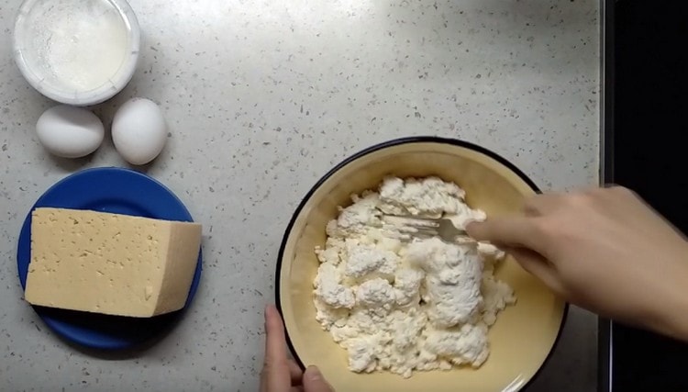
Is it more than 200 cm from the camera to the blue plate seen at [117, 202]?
No
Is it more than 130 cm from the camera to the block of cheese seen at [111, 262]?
No
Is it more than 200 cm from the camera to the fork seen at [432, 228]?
No
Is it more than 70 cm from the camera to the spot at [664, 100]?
Yes
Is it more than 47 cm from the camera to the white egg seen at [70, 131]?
Yes
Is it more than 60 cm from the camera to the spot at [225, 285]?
Yes
